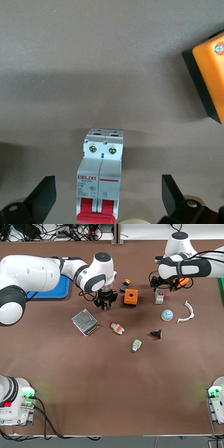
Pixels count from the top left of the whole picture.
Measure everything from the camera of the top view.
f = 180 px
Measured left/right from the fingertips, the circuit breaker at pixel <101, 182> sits 5 millimeters left.
